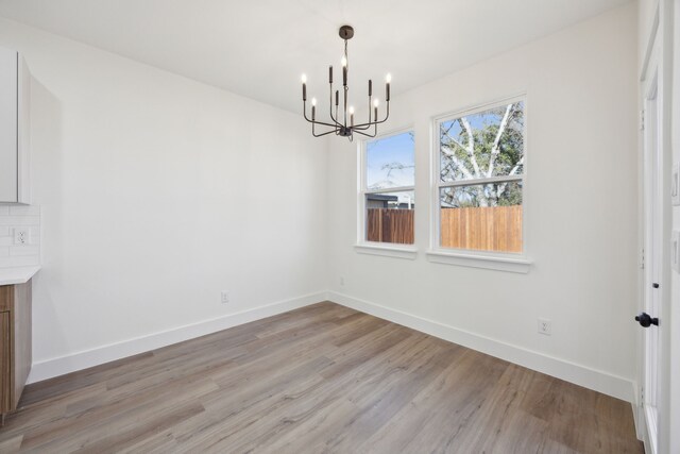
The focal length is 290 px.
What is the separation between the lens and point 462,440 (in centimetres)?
167

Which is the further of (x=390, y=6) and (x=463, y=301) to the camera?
(x=463, y=301)

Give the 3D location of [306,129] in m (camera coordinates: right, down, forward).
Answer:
(-0.48, -1.39, 4.08)

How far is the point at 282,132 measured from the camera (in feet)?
12.5

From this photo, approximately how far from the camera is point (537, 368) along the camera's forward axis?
2373 millimetres

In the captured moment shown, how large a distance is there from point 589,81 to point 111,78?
390cm

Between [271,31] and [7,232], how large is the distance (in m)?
2.48

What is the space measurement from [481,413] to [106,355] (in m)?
3.06

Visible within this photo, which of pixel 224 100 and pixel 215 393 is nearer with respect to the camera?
pixel 215 393

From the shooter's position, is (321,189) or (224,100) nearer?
(224,100)

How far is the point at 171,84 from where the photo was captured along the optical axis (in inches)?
113

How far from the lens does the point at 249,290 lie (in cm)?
350

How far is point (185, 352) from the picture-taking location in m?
2.73

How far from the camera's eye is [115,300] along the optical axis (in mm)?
2590

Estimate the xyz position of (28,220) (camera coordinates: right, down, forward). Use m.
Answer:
(-2.37, -0.05, 2.19)

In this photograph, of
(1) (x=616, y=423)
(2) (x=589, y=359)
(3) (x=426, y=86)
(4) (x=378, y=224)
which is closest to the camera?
(1) (x=616, y=423)

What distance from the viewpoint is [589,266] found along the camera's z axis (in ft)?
7.05

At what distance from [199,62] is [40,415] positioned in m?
2.97

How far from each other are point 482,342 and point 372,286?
1424 mm

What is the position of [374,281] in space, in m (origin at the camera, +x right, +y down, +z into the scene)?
(0.45, 0.70, 3.71)

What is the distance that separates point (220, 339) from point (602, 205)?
3.55 meters

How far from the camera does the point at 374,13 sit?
2053 millimetres

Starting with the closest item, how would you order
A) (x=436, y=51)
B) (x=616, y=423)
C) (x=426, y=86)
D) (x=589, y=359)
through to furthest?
1. (x=616, y=423)
2. (x=589, y=359)
3. (x=436, y=51)
4. (x=426, y=86)
